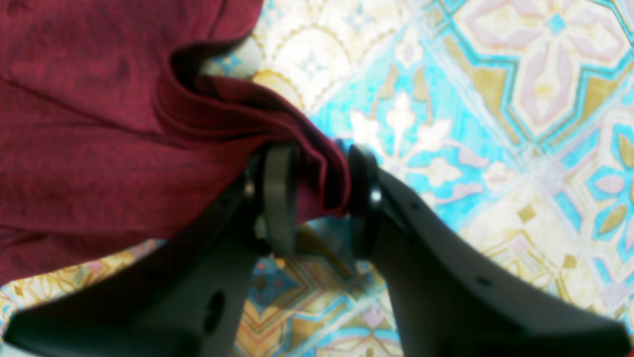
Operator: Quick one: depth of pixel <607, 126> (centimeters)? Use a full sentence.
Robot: Relative to the camera, pixel <607, 126> sits at a depth of 11.9 centimeters.
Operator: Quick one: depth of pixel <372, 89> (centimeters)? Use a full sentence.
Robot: Relative to the camera, pixel <372, 89> sits at a depth of 12.2 centimeters.
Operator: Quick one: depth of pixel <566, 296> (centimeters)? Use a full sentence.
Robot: Relative to the camera, pixel <566, 296> sits at a depth of 13.4 centimeters.
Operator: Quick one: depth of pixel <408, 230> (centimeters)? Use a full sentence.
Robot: Relative to the camera, pixel <408, 230> sits at a depth of 7.2 centimeters.
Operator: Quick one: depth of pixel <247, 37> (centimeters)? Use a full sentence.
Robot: Relative to the camera, pixel <247, 37> sits at a depth of 12.1 centimeters.
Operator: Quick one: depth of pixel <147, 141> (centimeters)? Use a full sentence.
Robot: Relative to the camera, pixel <147, 141> sits at a depth of 11.9 centimeters.
